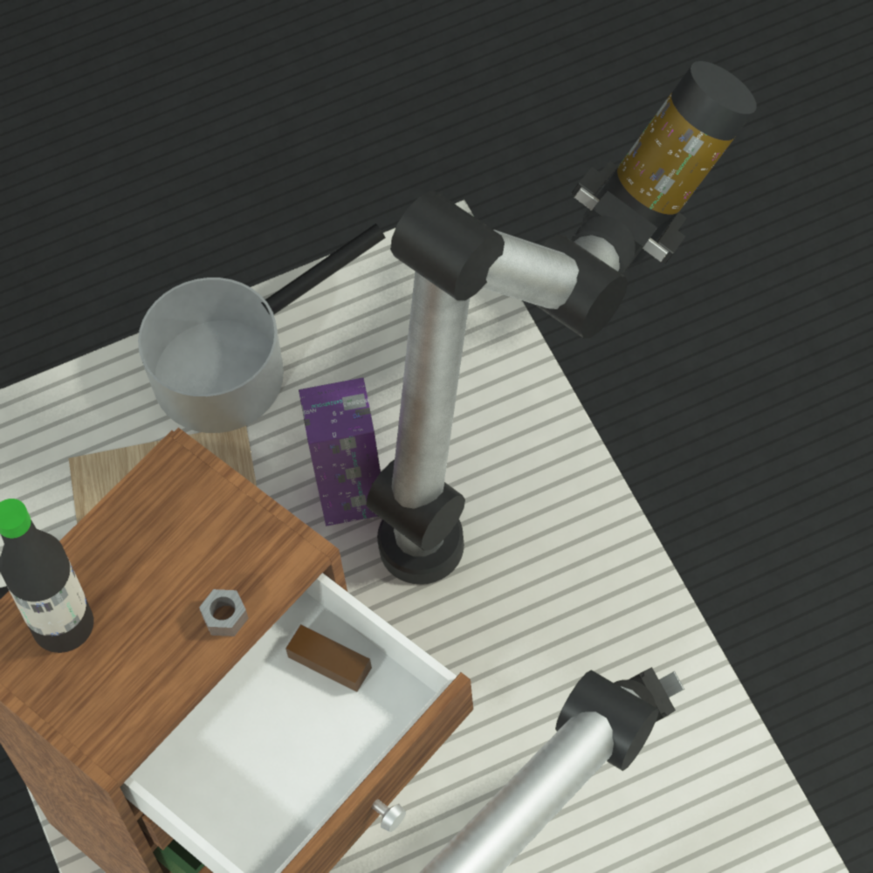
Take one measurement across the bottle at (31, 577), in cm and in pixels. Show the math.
Actual size ~ 5.9 cm
Endpoints: (8, 589), (68, 559)
Size in pixels = sqrt((68 - 8)**2 + (589 - 559)**2) = 67 px
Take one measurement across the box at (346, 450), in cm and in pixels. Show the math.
Actual size ~ 7.6 cm
Endpoints: (310, 458), (377, 445)
Size in pixels = sqrt((377 - 310)**2 + (458 - 445)**2) = 68 px
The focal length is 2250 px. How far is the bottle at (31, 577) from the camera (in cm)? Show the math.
Distance from the camera = focal length * actual size / size in pixels = 2250 * 5.9 / 67 = 198.1 cm
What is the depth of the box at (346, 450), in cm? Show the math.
Distance from the camera = focal length * actual size / size in pixels = 2250 * 7.6 / 68 = 251.5 cm
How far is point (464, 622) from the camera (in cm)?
264.5
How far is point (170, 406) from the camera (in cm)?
275.7
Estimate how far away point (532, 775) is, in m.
2.080
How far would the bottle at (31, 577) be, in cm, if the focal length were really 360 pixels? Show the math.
Distance from the camera = focal length * actual size / size in pixels = 360 * 5.9 / 67 = 31.7 cm
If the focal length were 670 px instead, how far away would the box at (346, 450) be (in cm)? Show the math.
Distance from the camera = focal length * actual size / size in pixels = 670 * 7.6 / 68 = 74.9 cm
